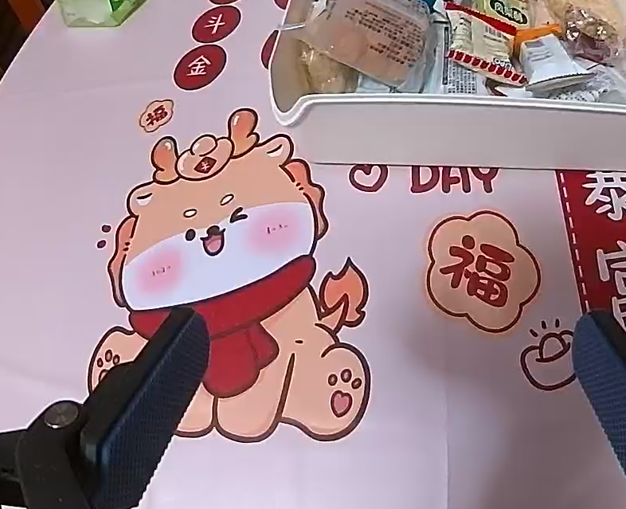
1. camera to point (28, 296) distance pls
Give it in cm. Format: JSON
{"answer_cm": 37.0}
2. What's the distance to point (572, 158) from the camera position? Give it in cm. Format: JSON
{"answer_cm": 31.8}
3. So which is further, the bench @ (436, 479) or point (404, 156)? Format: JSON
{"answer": "point (404, 156)"}
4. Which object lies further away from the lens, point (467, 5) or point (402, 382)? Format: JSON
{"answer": "point (467, 5)"}
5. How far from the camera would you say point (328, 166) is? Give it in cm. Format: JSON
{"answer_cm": 37.4}
